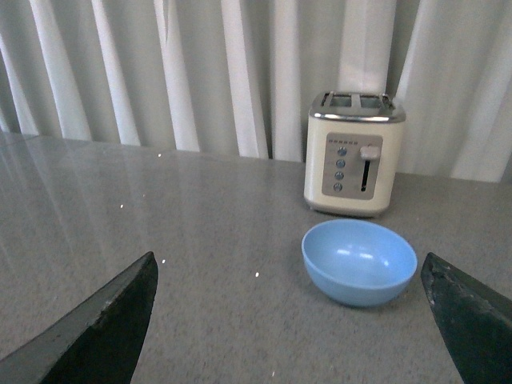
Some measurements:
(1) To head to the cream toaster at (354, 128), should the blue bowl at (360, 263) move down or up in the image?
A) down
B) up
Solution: B) up
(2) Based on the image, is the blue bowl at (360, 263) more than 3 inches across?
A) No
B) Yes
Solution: B) Yes
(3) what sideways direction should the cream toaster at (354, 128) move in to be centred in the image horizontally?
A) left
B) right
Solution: A) left
